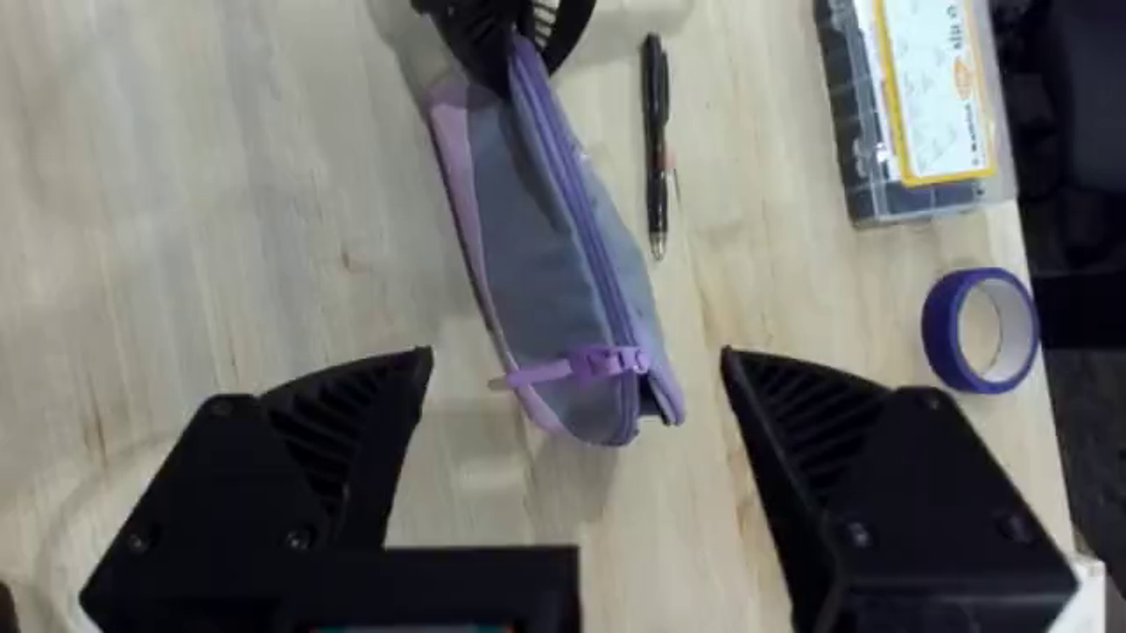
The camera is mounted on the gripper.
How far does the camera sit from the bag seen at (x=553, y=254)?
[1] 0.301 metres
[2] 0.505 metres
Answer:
[1] 0.301 metres
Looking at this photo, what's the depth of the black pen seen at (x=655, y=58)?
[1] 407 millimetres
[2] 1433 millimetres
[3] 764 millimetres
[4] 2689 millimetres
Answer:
[1] 407 millimetres
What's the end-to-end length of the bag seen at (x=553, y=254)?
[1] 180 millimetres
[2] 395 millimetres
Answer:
[1] 180 millimetres
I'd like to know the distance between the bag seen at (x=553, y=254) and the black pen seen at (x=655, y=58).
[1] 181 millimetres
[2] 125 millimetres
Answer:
[1] 181 millimetres
